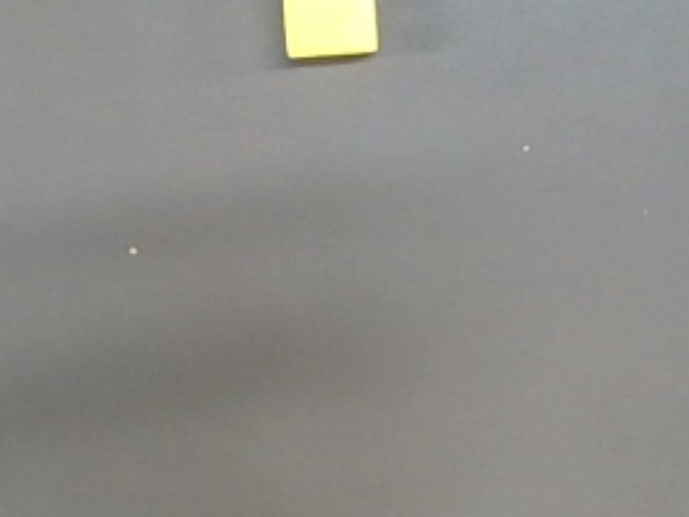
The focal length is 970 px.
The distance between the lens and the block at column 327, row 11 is 515 mm.
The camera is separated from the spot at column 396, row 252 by 586 mm.
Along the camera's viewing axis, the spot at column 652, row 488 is 608 mm out.
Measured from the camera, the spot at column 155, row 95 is 574 mm away.
